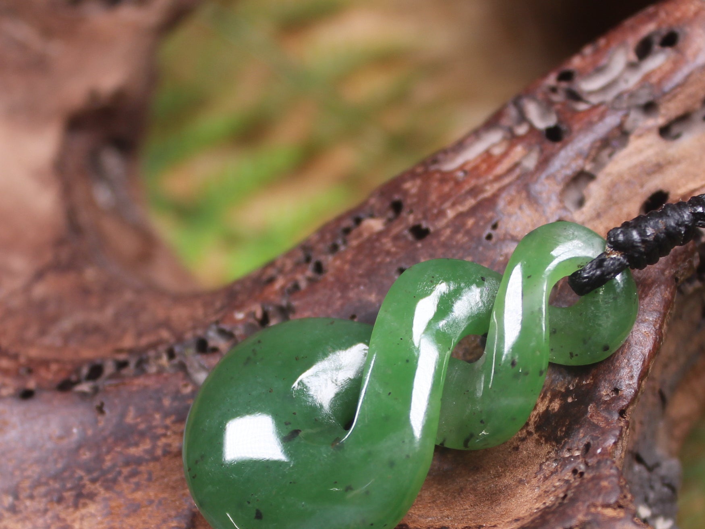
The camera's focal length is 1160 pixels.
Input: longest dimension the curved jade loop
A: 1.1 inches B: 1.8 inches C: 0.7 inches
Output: B
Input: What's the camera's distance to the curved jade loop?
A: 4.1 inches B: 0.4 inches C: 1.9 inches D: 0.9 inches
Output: A
